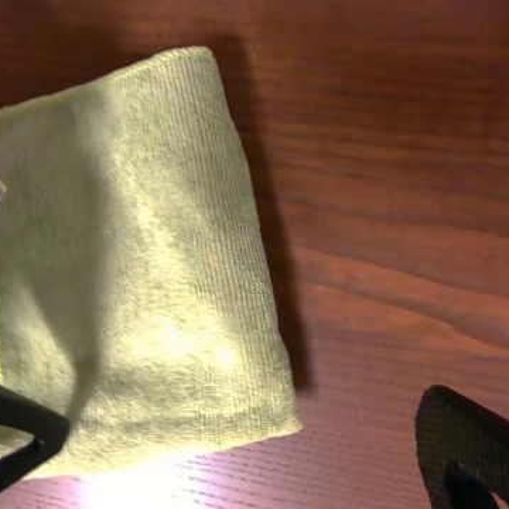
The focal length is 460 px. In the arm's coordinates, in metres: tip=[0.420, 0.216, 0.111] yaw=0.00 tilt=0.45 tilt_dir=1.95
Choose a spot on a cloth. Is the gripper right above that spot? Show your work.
Cloth: pixel (123, 269)
Where the gripper would land: (232, 330)
Error right in the image ≈ -0.048 m
Error up in the image ≈ 0.026 m
Image right, in the arm's axes = (cos(yaw), sin(yaw)) = (cos(0.00), sin(0.00)) = (1.000, 0.000)
Image up, in the arm's axes = (-sin(yaw), cos(yaw)) = (0.000, 1.000)
Move = error right * image right + error up * image up = -0.048 * (1.000, 0.000) + 0.026 * (0.000, 1.000) = (-0.048, 0.026) m
Goal = tip + move = (0.420, 0.216) + (-0.048, 0.026) = (0.372, 0.242) m
Length of the move = sqrt((-0.048)^2 + 0.026^2) = 0.055 m
Lined up (within 0.02 m)? 0.055 >= 0.02, so no
